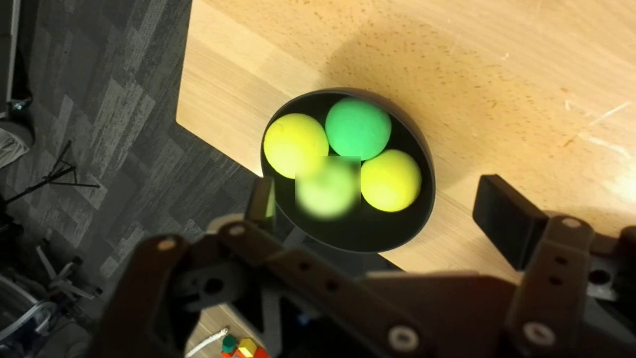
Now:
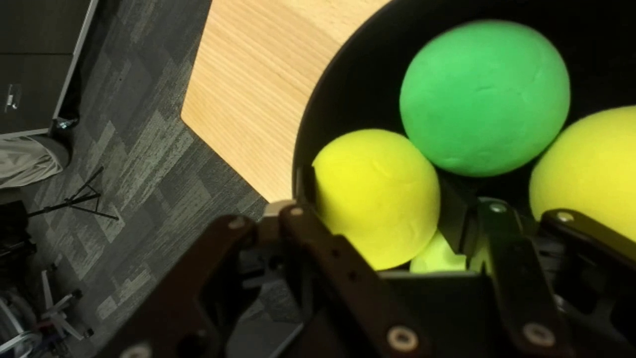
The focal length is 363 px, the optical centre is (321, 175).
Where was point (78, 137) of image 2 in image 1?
[36, 115]
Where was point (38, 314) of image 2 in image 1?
[45, 285]
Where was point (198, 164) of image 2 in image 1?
[165, 124]
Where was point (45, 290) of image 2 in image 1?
[44, 263]
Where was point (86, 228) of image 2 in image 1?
[69, 200]
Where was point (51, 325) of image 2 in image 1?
[60, 292]
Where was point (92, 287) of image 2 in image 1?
[89, 252]
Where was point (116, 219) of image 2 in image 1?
[97, 186]
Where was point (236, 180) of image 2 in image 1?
hidden
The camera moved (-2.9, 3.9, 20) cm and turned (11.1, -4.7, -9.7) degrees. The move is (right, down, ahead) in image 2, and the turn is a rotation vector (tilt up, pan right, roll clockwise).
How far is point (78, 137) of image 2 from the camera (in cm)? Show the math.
Match in image 1: (36, 115)
Lens distortion: small
With the camera's turn undone = (36, 115) rotated by (-11.1, 4.7, 9.7) degrees = (94, 146)
Parallax in x = 94 - 78 = 16 px
Pixels from centre = 94 - 321 = -227 px
Depth = (focal length * move right - pixels from centre * move ahead) / parallax = (363 * (-2.9) - (-227) * 20) / 16 = (-1052.7 - (-4540)) / 16 = 3487.3 / 16 = 218.0 cm
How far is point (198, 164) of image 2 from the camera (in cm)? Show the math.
Match in image 1: (165, 124)
Lens distortion: small
With the camera's turn undone = (165, 124) rotated by (-11.1, 4.7, 9.7) degrees = (205, 173)
Parallax in y = 173 - 164 = 9 px, too small to triangulate
Estimated depth ~ 163.3 cm
